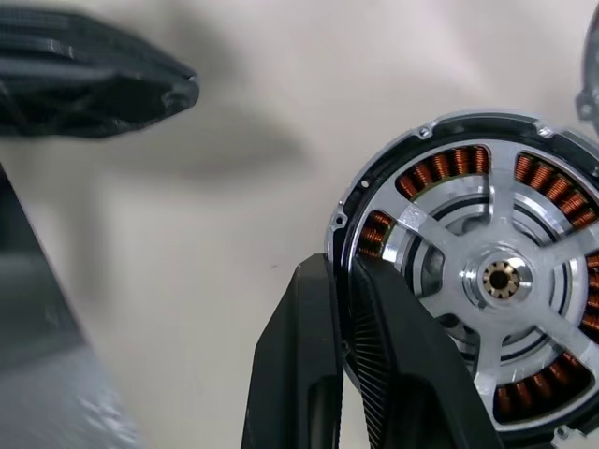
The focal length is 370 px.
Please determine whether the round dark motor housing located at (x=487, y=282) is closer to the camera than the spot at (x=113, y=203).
Yes.
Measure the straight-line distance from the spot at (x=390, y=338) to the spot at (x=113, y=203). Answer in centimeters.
12.1cm.
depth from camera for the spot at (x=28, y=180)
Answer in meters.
0.145m.
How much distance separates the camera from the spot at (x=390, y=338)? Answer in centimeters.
6.4cm.
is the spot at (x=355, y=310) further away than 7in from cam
No.
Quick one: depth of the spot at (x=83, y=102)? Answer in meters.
0.099m.
